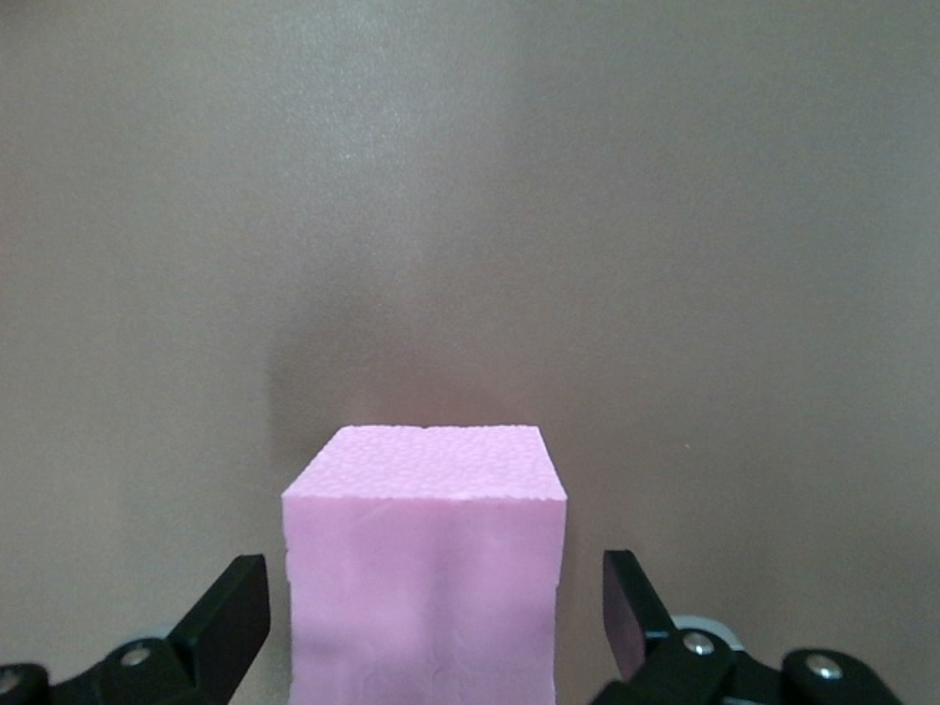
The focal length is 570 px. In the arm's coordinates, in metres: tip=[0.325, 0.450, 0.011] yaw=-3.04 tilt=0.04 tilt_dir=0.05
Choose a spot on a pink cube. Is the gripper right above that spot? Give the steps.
Pink cube: pixel (426, 573)
Spot straight below the gripper: (436, 561)
Offset right in the picture ≈ 0.002 m
Offset up in the picture ≈ 0.018 m, ignoring height (the point only appears below the landing spot because of the viewpoint)
Picture right, in the arm's axes = (cos(yaw), sin(yaw)) = (cos(-3.04), sin(-3.04)) = (-0.995, -0.101)
Picture up, in the arm's axes = (-sin(yaw), cos(yaw)) = (0.101, -0.995)
Move = offset right × picture right + offset up × picture up = 0.002 × (-0.995, -0.101) + 0.018 × (0.101, -0.995) = (0.000, -0.018) m
Goal = tip + move = (0.325, 0.450) + (0.000, -0.018) = (0.325, 0.432) m
Distance to move = √(0.000² + (-0.018)²) = 0.018 m
Lined up (within 0.02 m)? 0.018 < 0.02, so yes
